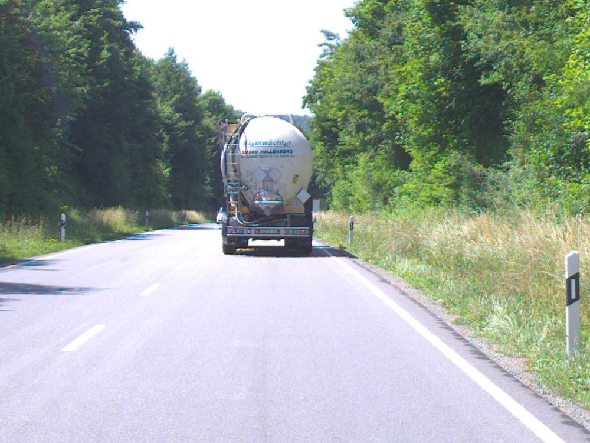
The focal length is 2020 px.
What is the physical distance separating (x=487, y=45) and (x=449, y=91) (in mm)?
8820

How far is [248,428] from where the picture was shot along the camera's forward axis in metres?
13.4

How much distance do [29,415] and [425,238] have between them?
3154 centimetres

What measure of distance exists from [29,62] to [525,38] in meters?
28.4

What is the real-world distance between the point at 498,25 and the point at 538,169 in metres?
4.12

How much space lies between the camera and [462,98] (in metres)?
65.1

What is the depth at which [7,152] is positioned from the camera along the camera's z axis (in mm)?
76460

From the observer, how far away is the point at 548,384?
1735 centimetres

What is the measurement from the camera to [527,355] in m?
20.5

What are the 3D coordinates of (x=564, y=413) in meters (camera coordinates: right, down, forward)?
(1.92, 1.36, 14.40)

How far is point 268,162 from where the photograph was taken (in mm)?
53859

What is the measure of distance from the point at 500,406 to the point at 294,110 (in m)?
40.0

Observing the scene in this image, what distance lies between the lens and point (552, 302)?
85.9 ft

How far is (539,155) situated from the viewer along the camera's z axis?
55465mm

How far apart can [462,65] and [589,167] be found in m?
14.7

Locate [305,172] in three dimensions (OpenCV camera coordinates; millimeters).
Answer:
(283, -1290, 53961)

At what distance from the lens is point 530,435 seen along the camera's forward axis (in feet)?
42.9

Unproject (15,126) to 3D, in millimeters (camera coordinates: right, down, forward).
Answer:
(-11053, -3719, 79929)
